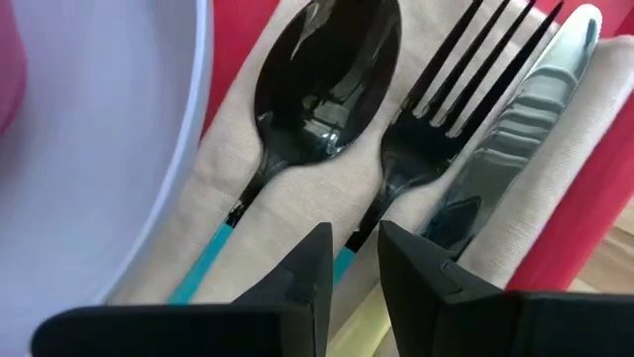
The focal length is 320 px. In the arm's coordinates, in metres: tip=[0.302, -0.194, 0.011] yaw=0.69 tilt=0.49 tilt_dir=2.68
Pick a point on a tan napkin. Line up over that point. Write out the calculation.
Tan napkin: pixel (318, 193)
Going straight down, the gripper lands at: (355, 233)
Offset right in the image ≈ -0.014 m
Offset up in the image ≈ 0.014 m
Image right, in the arm's axes = (cos(yaw), sin(yaw)) = (cos(0.69), sin(0.69)) = (0.771, 0.637)
Image up, in the arm's axes = (-sin(yaw), cos(yaw)) = (-0.637, 0.771)
Move = offset right × image right + offset up × image up = -0.014 × (0.771, 0.637) + 0.014 × (-0.637, 0.771) = (-0.020, 0.002) m
Goal = tip + move = (0.302, -0.194) + (-0.020, 0.002) = (0.282, -0.192) m
Length of the move = √((-0.020)² + 0.002²) = 0.02010 m
Lined up before moving (within 0.02 m)? 0.02010 ≥ 0.02, so no
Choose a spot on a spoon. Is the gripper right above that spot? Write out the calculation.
Spoon: pixel (327, 72)
Going straight down, the gripper lands at: (355, 233)
Offset right in the image ≈ -0.008 m
Offset up in the image ≈ 0.056 m
Image right, in the arm's axes = (cos(yaw), sin(yaw)) = (cos(0.69), sin(0.69)) = (0.771, 0.637)
Image up, in the arm's axes = (-sin(yaw), cos(yaw)) = (-0.637, 0.771)
Move = offset right × image right + offset up × image up = -0.008 × (0.771, 0.637) + 0.056 × (-0.637, 0.771) = (-0.042, 0.038) m
Goal = tip + move = (0.302, -0.194) + (-0.042, 0.038) = (0.260, -0.156) m
Length of the move = √((-0.042)² + 0.038²) = 0.057 m
Lined up (within 0.02 m)? 0.057 ≥ 0.02, so no
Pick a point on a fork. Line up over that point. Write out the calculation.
Fork: pixel (421, 150)
Going straight down, the gripper lands at: (355, 233)
Offset right in the image ≈ 0.023 m
Offset up in the image ≈ 0.029 m
Image right, in the arm's axes = (cos(yaw), sin(yaw)) = (cos(0.69), sin(0.69)) = (0.771, 0.637)
Image up, in the arm's axes = (-sin(yaw), cos(yaw)) = (-0.637, 0.771)
Move = offset right × image right + offset up × image up = 0.023 × (0.771, 0.637) + 0.029 × (-0.637, 0.771) = (-0.001, 0.037) m
Goal = tip + move = (0.302, -0.194) + (-0.001, 0.037) = (0.301, -0.157) m
Length of the move = √((-0.001)² + 0.037²) = 0.037 m
Lined up before moving (within 0.02 m)? 0.037 ≥ 0.02, so no
